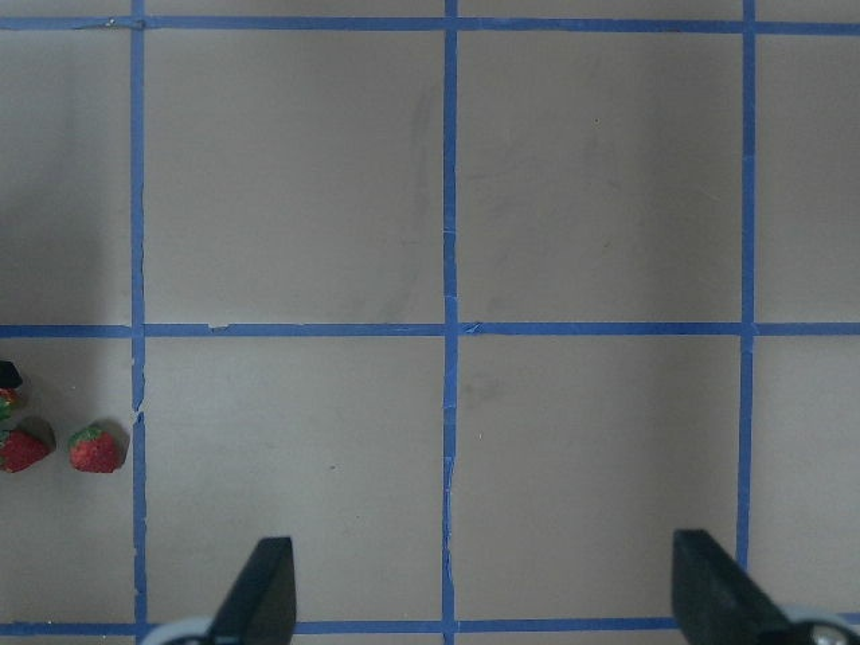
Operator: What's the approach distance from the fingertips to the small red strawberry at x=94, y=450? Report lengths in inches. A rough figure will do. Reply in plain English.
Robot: Looks like 12 inches.
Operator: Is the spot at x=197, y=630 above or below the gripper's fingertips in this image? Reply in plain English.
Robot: The spot at x=197, y=630 appears below the gripper's fingertips in the image.
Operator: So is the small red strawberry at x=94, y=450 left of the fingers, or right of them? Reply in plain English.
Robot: The answer is left.
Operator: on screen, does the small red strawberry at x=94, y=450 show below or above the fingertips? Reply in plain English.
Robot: The small red strawberry at x=94, y=450 appears above the fingertips in the photo.
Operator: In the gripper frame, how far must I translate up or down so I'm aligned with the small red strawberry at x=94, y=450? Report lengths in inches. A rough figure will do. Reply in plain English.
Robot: The gripper should go 3 inches down.
